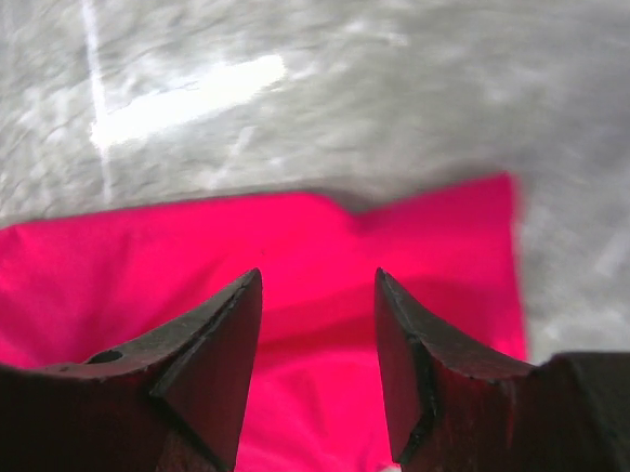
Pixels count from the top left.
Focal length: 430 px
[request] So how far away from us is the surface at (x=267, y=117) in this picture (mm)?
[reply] ~216 millimetres
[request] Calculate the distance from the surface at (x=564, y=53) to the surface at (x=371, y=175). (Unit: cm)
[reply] ~10.3 centimetres
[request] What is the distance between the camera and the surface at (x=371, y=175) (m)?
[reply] ~0.217 metres
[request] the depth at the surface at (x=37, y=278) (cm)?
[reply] ~27.0 centimetres
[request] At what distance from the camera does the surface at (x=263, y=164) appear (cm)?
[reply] ~22.5 centimetres
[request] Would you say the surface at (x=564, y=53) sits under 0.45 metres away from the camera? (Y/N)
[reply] Y
